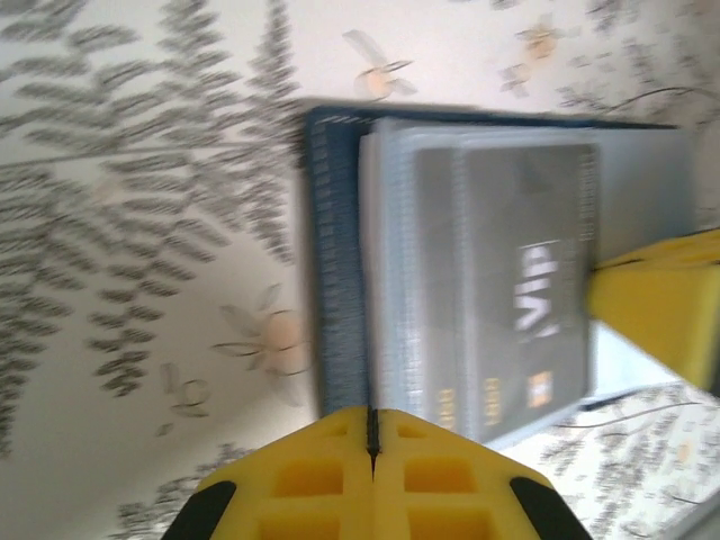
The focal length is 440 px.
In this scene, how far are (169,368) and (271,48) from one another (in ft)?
0.248

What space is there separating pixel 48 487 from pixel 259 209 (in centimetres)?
7.2

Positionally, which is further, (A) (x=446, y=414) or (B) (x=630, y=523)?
(B) (x=630, y=523)

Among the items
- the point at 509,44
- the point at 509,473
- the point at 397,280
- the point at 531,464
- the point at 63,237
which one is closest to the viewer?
the point at 509,473

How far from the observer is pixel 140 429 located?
9.5 centimetres

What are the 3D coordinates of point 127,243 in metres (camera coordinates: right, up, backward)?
(-0.049, 0.006, -0.090)

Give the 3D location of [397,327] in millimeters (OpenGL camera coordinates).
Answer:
(9, -14, -110)

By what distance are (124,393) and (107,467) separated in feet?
0.054

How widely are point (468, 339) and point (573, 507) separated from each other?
4.25 inches

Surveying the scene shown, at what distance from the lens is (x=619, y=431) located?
0.184 metres

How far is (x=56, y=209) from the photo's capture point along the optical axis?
83mm

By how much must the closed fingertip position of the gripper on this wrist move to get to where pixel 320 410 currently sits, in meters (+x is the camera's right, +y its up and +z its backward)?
(-0.013, -0.002, -0.022)

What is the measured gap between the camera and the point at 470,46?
125 mm

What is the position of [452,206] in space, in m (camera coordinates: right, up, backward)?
(0.023, 0.017, -0.114)

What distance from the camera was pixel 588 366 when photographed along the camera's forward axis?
15.0 centimetres

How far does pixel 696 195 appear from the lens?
190mm

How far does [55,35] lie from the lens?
0.080 meters

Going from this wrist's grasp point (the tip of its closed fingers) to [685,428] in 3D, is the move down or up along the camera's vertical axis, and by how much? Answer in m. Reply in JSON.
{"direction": "down", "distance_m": 0.042}

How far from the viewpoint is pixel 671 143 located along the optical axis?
16.6cm

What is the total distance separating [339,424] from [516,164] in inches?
3.38

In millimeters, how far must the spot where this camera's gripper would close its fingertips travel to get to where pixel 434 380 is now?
30

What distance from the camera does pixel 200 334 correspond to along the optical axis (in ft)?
0.324

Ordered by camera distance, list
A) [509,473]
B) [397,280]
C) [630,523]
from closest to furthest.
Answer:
[509,473] → [397,280] → [630,523]

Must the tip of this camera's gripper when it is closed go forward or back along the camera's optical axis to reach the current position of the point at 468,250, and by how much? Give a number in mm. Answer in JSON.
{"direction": "forward", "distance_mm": 24}

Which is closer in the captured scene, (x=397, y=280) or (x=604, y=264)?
(x=397, y=280)

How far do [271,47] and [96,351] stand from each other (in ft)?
0.250

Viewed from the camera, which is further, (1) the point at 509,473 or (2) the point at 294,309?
(2) the point at 294,309
